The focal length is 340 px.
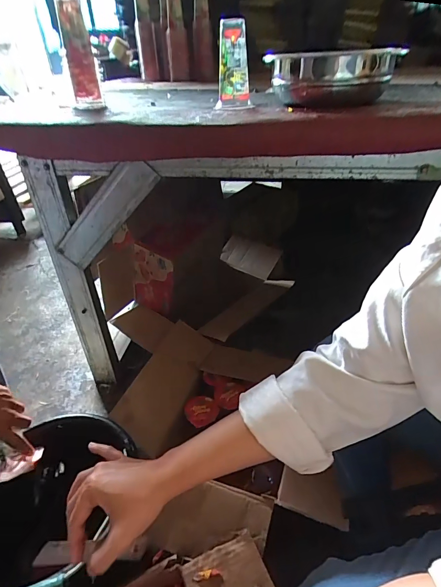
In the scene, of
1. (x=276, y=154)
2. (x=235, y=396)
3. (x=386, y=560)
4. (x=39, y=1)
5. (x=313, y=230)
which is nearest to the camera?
(x=386, y=560)

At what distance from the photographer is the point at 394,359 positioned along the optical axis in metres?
0.277

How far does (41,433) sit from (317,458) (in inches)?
20.48

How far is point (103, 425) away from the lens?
0.600 meters

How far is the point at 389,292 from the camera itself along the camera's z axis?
26.9 centimetres

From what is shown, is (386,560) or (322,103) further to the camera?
(322,103)

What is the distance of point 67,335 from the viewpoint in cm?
113.0

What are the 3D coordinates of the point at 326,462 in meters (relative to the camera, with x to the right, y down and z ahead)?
(0.102, 0.163, 0.325)

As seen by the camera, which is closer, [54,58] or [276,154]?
[276,154]

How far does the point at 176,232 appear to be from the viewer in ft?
3.803

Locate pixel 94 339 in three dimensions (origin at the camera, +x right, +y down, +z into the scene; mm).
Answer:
(-319, 117, 854)

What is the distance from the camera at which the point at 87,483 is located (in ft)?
1.055

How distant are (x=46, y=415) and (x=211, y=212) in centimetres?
76.6

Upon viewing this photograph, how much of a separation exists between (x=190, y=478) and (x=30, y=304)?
1.193 meters

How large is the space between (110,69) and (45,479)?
180.4cm

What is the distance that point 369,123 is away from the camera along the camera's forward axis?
49.5 centimetres

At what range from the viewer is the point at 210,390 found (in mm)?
780

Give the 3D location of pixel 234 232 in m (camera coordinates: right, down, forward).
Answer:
(0.054, -0.230, 1.268)

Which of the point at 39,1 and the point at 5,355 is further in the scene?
the point at 5,355

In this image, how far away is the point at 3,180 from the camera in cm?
168.8

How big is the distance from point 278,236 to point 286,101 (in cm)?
82.0

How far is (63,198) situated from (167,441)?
521 mm

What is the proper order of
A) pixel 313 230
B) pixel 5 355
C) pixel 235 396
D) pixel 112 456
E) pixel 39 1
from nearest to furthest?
pixel 112 456
pixel 235 396
pixel 39 1
pixel 5 355
pixel 313 230
